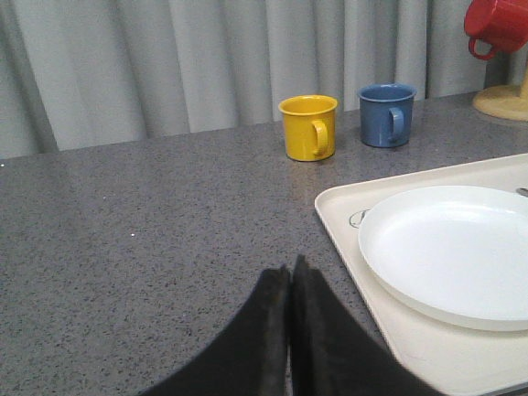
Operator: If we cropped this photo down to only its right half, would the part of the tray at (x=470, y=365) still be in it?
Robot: Yes.
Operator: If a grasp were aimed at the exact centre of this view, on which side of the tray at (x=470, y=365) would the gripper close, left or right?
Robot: Left.
